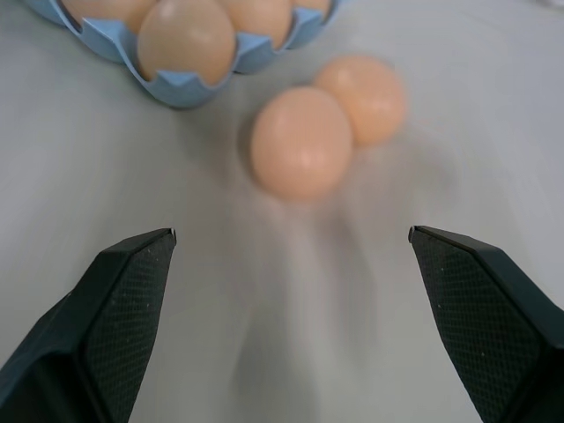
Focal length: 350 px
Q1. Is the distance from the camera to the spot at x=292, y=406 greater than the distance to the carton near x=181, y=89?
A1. no

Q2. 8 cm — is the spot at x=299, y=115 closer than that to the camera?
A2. no

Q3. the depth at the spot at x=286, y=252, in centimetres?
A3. about 15.2 cm

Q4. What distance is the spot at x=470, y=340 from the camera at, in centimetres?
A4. about 7.4 cm

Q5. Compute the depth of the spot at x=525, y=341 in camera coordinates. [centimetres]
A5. about 5.9 cm

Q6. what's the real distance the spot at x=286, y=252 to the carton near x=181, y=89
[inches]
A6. about 3.3 in

